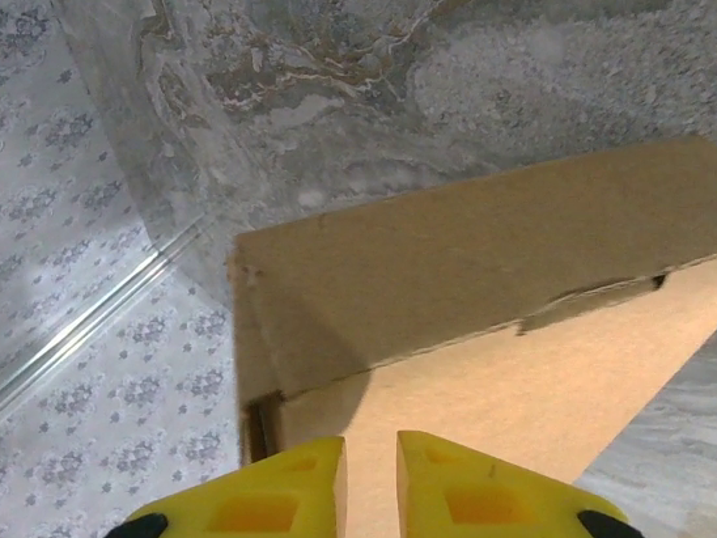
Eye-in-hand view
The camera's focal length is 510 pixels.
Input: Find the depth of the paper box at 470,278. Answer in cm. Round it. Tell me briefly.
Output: In camera coordinates, the paper box at 470,278 has a depth of 11 centimeters.
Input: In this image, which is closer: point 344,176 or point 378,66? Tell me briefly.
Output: Of point 344,176 and point 378,66, the lower depth value goes to point 378,66.
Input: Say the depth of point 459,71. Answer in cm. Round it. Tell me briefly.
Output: In this image, the depth of point 459,71 is roughly 19 centimeters.
